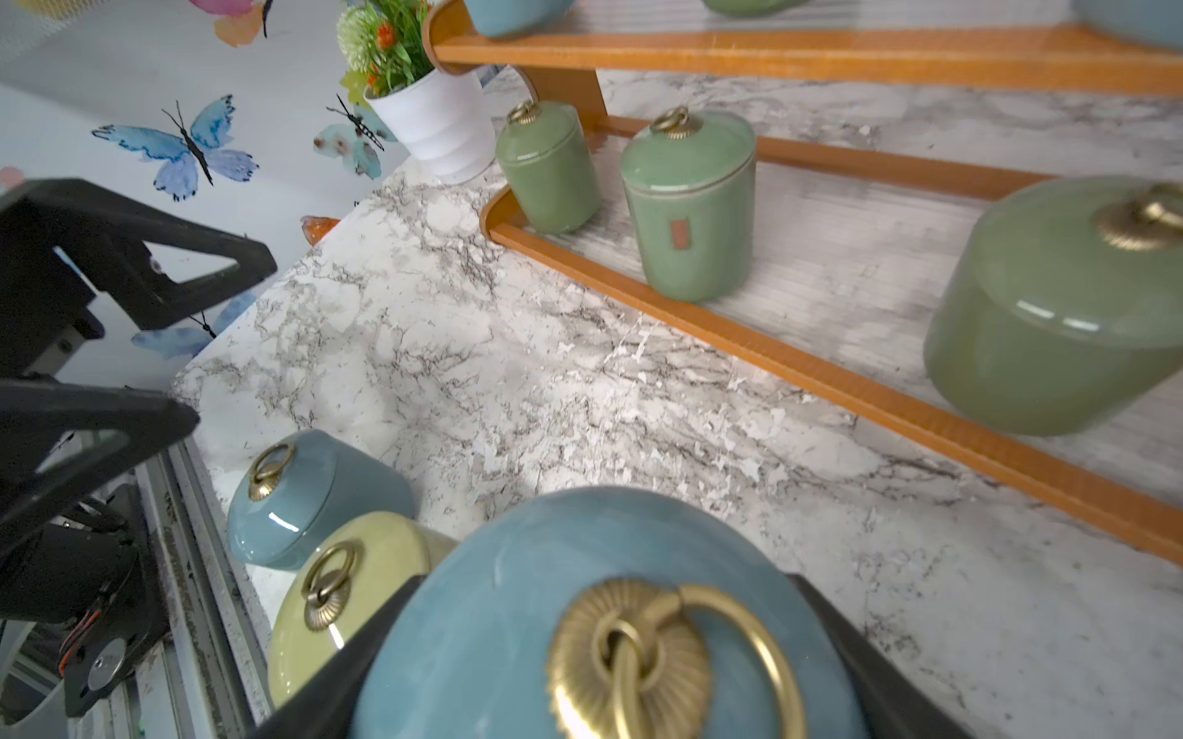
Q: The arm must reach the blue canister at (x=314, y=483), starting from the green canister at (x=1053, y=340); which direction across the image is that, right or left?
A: Left.
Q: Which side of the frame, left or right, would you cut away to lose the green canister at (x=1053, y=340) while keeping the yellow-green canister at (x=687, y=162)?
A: Right.
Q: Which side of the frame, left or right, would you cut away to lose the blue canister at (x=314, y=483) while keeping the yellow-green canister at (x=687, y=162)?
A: Left.
